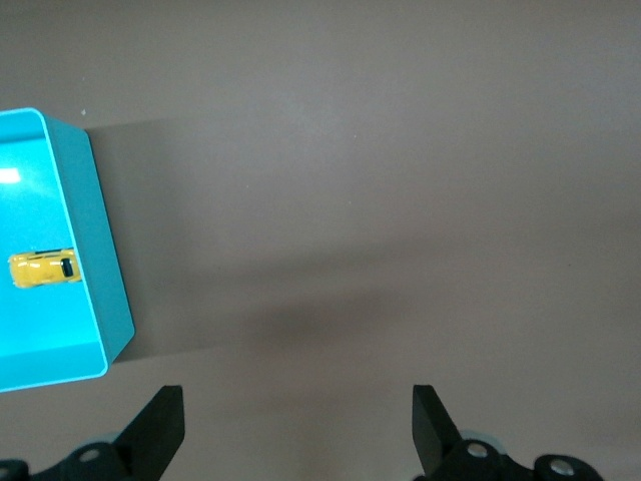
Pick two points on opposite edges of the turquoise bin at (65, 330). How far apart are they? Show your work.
Actual size ≈ 32.0 cm
Edge pixels: (67, 124), (67, 381)
Size in pixels = 381 - 124 = 257 px
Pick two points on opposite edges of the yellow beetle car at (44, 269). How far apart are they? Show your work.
Actual size ≈ 4.4 cm
Edge pixels: (42, 251), (46, 284)
Size in pixels = √((46 - 42)² + (284 - 251)²) = 33 px
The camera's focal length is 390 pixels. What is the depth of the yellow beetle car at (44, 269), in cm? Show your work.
Distance = focal length · actual size / size in pixels = 390 · 4.4 / 33 = 52.0 cm
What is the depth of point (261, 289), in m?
0.573
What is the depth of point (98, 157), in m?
0.528
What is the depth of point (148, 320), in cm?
57.5
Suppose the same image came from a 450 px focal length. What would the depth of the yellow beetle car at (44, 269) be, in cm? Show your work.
Distance = focal length · actual size / size in pixels = 450 · 4.4 / 33 = 60.0 cm
